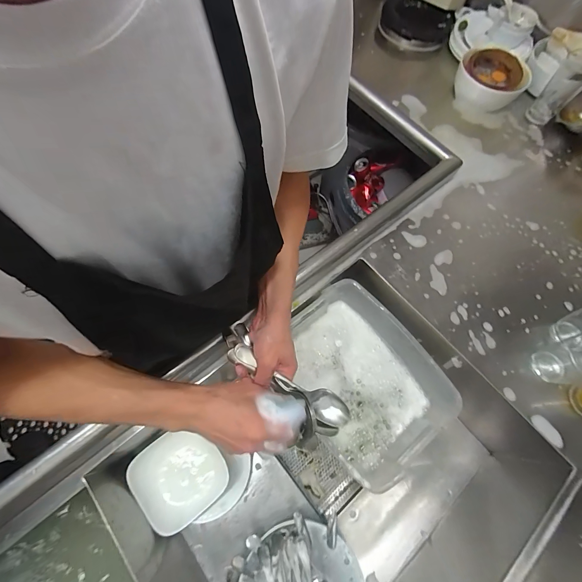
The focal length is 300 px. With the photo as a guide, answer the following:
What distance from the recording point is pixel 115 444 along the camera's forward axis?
1.523ft

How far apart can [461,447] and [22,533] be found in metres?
0.82

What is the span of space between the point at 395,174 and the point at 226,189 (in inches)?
39.92

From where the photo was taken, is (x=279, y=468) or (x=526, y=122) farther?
(x=526, y=122)

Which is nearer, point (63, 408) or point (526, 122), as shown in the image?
point (63, 408)

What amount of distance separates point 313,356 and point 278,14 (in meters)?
0.53

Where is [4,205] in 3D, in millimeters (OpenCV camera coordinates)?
(-146, -44, 151)

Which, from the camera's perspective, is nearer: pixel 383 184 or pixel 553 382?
pixel 553 382

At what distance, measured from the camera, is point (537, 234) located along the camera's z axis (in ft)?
2.25

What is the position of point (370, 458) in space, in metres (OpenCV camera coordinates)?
(0.147, 0.310, 0.549)

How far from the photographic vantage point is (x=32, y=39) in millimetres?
121

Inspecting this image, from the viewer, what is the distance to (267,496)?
2.045 ft

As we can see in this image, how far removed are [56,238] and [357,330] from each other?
22.13 inches

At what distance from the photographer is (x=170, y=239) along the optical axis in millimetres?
245

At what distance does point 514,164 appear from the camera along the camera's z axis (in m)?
0.78

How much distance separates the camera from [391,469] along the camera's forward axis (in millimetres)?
537

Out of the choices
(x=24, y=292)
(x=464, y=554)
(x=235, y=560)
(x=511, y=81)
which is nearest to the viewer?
(x=24, y=292)

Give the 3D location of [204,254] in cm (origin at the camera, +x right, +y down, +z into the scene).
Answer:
(-8.2, -3.4, 27.9)

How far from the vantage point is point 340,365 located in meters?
0.61

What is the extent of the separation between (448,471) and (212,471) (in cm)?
52.6

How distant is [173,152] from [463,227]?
674 millimetres

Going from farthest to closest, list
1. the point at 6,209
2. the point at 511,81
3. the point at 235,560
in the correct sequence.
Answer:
the point at 511,81 → the point at 235,560 → the point at 6,209

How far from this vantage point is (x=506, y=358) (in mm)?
551
